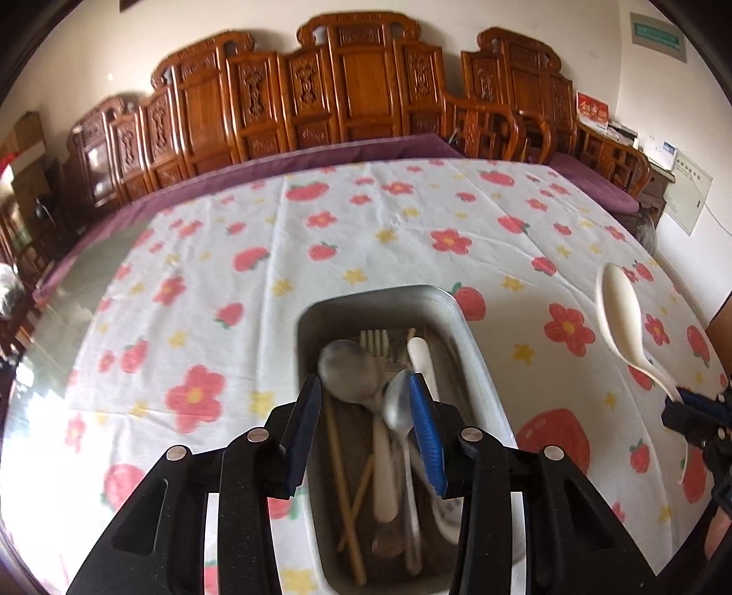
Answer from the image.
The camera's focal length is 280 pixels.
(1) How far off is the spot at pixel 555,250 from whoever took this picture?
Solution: 33.0 cm
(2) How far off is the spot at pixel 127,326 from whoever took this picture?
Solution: 28.2 cm
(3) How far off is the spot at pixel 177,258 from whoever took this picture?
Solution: 36.9 cm
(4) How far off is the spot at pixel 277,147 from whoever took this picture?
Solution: 100.2 cm
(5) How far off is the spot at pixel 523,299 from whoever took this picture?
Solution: 27.4 cm
